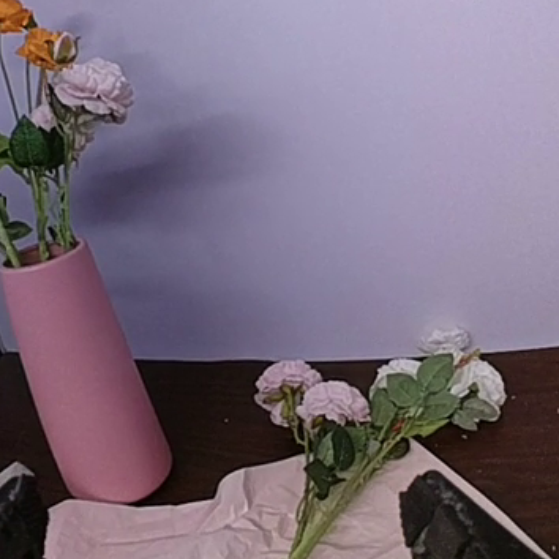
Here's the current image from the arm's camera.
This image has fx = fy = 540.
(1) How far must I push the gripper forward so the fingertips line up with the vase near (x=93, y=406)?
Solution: About 29.5 centimeters.
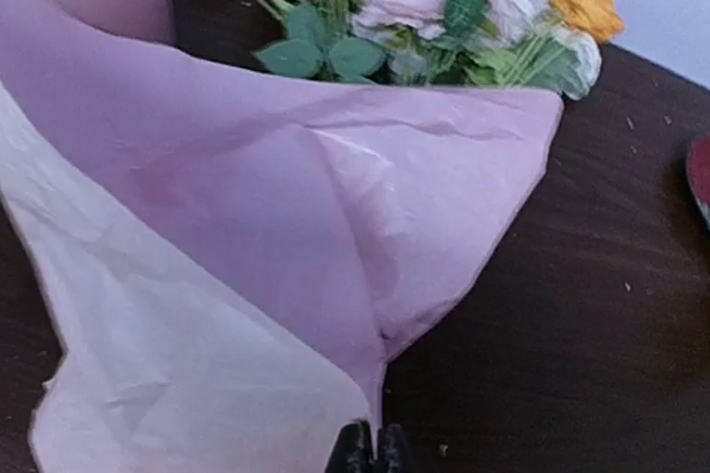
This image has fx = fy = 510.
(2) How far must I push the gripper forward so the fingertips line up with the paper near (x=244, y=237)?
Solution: About 13.0 centimeters.
